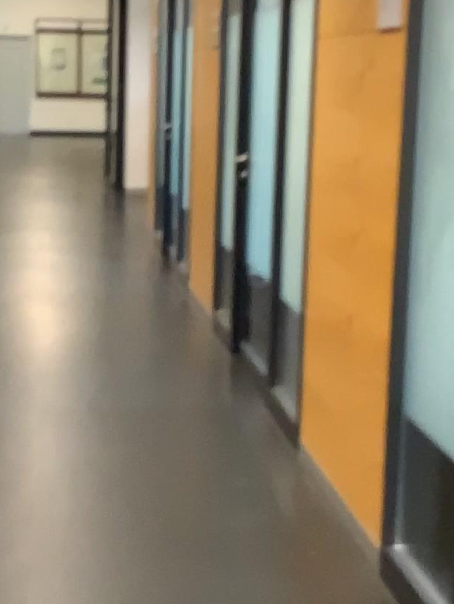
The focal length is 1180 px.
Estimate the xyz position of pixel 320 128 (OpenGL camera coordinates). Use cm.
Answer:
(30, 56, -383)

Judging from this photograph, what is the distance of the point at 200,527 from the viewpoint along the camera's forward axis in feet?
12.6

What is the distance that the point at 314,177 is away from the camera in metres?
3.93

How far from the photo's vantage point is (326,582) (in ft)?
11.4

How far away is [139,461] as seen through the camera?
4411mm

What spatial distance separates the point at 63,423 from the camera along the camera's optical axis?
15.8ft

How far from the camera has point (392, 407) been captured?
338 cm

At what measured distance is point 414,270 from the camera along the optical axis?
10.5 feet

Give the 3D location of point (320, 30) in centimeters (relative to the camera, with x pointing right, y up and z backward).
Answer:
(30, 86, -371)

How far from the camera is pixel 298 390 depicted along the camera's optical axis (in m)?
4.42

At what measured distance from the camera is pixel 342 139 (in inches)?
145
